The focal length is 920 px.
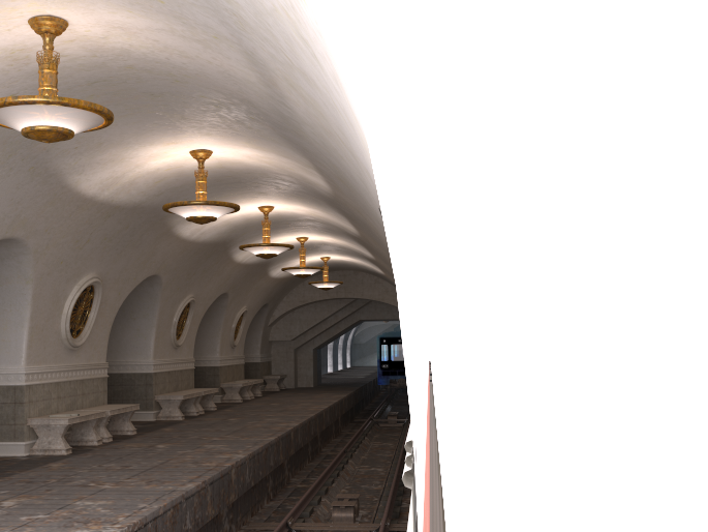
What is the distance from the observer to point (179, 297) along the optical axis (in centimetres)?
1943

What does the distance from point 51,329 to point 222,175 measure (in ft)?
11.2

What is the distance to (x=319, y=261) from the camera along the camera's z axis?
27.3 m

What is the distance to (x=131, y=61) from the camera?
8112mm

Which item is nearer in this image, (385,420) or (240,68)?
(240,68)

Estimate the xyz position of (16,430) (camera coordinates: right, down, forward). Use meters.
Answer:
(-4.70, 2.28, 12.49)

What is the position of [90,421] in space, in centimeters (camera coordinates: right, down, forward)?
(-403, 238, 1378)

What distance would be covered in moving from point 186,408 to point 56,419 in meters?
7.31

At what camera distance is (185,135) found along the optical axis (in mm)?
11000

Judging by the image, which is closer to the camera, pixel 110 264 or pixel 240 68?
pixel 240 68

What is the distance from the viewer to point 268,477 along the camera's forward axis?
14649mm

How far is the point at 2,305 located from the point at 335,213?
18.6 ft

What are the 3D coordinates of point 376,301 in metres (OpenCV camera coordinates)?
(0.81, 1.29, 33.28)

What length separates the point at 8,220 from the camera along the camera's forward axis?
10.8 metres

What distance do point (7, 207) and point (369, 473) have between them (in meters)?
10.4

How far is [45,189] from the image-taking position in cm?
1099

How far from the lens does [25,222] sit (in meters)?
11.2

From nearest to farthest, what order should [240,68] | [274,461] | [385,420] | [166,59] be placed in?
[240,68] → [166,59] → [274,461] → [385,420]

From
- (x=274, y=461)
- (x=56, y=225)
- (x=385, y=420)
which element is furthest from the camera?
(x=385, y=420)

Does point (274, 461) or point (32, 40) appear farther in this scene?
point (274, 461)

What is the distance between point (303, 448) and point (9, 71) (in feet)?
40.3

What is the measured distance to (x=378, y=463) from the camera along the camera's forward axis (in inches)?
799

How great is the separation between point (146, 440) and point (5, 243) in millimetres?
4349
